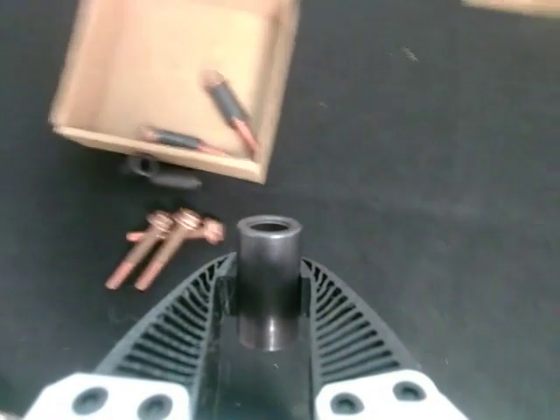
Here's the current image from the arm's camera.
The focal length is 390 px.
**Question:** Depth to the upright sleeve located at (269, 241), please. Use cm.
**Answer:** Roughly 11.5 cm from the viewpoint.

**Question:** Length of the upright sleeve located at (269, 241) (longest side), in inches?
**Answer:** 1.7 in.

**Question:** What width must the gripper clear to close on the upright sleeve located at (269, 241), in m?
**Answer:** That'd be about 0.020 m.

